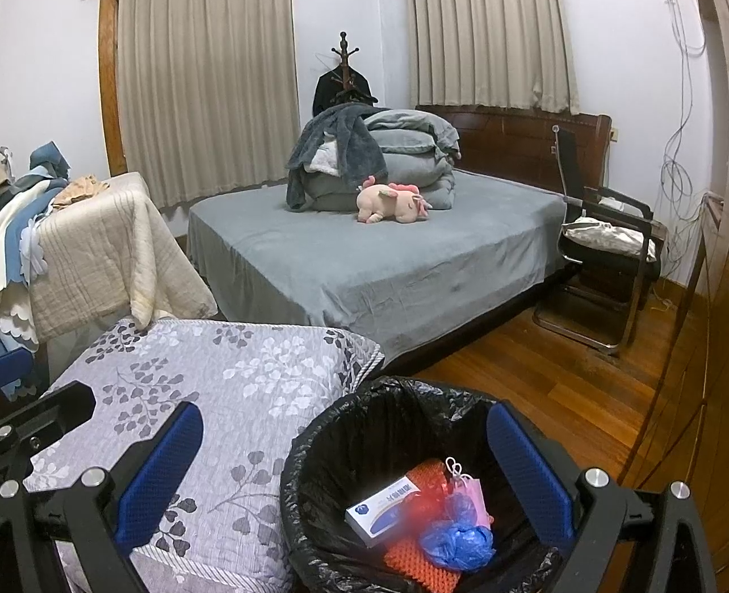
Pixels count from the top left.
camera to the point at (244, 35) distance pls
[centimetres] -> approximately 204.8 centimetres
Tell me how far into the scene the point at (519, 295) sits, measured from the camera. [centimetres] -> approximately 144.5 centimetres
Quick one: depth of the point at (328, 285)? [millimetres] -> approximately 912 millimetres
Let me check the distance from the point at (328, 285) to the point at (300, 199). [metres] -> approximately 0.918 metres
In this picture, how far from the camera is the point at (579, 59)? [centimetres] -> approximately 153.5 centimetres
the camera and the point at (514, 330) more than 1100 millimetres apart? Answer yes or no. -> yes
